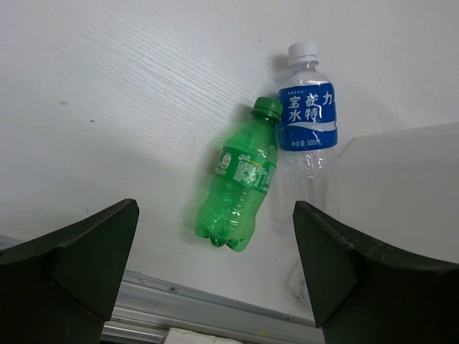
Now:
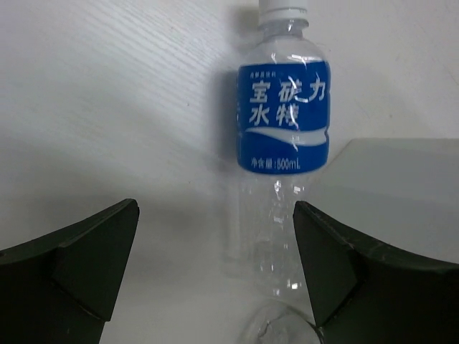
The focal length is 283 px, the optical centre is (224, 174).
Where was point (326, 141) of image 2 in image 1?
[335, 129]
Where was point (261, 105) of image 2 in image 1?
[295, 109]
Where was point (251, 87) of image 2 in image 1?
[289, 99]
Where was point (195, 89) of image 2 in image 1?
[251, 105]
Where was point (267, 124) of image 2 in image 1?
[299, 120]
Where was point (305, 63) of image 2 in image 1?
[319, 84]
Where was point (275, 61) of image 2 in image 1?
[302, 84]
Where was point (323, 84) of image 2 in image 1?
[330, 95]
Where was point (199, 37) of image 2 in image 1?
[253, 74]
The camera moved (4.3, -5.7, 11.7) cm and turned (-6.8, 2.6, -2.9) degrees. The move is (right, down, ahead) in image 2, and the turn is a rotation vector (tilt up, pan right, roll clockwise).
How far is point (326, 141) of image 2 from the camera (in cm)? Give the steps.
Same point in image 1: (335, 129)
Lens distortion: small
Without the rotation = (335, 129) rotated by (6.8, -2.6, 2.9) degrees = (326, 100)
Parallax in y = 100 - 141 = -41 px
Pixels from centre = 100 - 174 = -74 px
Depth = (focal length * move down - pixels from centre * move ahead) / parallax = (283 * (-5.7) - (-74) * 11.7) / (-41) = (-1613.1 - (-865.8)) / (-41) = -747.3 / (-41) = 18.2 cm
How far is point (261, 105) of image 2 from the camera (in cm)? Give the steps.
Same point in image 1: (295, 109)
Lens distortion: small
Without the rotation = (295, 109) rotated by (6.8, -2.6, 2.9) degrees = (288, 77)
Parallax in y = 77 - 105 = -28 px
Pixels from centre = 77 - 174 = -97 px
Depth = (focal length * move down - pixels from centre * move ahead) / parallax = (283 * (-5.7) - (-97) * 11.7) / (-28) = (-1613.1 - (-1134.9)) / (-28) = -478.2 / (-28) = 17.1 cm
